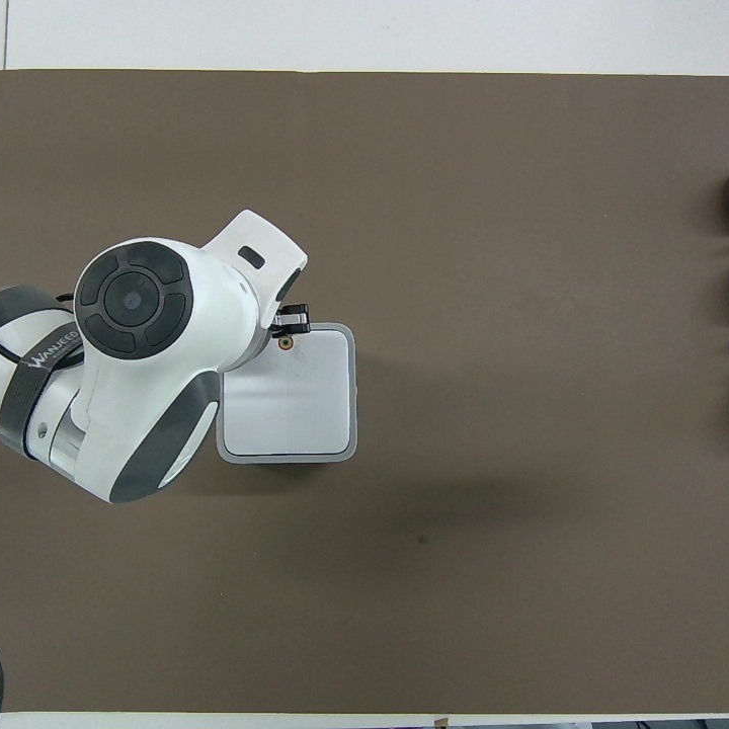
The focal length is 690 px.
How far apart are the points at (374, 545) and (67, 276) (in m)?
0.507
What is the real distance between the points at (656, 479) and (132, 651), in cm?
66.2
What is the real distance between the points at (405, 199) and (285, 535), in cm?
44.5
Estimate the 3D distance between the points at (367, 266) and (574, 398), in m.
0.302
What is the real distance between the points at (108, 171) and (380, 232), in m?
0.355
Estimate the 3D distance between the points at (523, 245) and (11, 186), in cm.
65.4
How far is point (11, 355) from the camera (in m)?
0.436
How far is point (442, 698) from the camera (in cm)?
81.2
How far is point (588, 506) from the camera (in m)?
0.840
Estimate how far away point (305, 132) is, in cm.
89.2
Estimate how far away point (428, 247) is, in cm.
87.6
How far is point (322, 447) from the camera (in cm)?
73.0
